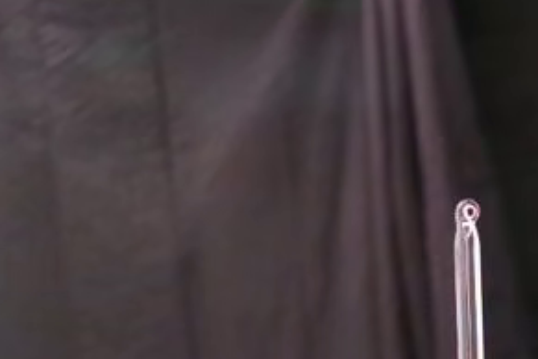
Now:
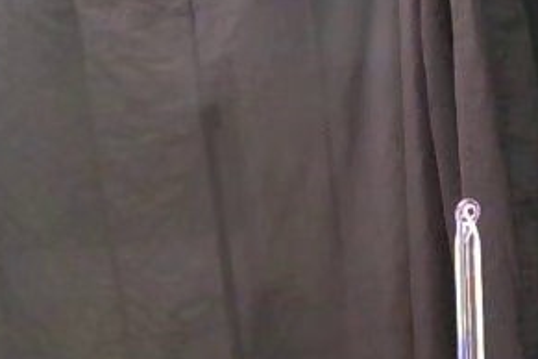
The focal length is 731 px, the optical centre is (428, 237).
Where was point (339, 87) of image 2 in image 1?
[311, 236]
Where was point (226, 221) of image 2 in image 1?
out of view
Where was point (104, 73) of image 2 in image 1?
[78, 225]
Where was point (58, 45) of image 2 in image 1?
[33, 198]
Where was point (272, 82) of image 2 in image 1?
[246, 232]
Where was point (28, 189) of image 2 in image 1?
out of view
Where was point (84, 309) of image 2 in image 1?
out of view
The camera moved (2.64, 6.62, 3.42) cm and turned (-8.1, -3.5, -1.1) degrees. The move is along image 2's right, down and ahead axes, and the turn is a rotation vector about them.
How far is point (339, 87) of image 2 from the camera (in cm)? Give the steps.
In image 1: (311, 236)
Lens distortion: small
With the camera's turn undone = (311, 236) rotated by (8.1, 3.5, 1.1) degrees = (357, 131)
Parallax in y = 131 - 87 = 44 px
Pixels from centre = 131 - 237 = -106 px
Depth = (focal length * move down - pixels from centre * move ahead) / parallax = (731 * 6.62 - (-106) * 3.42) / 44 = (4839.22 - (-362.52)) / 44 = 5201.74 / 44 = 118.2 cm
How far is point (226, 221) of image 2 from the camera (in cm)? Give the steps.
In image 1: out of view, so can't triangulate
Estimated depth ~ 117.1 cm
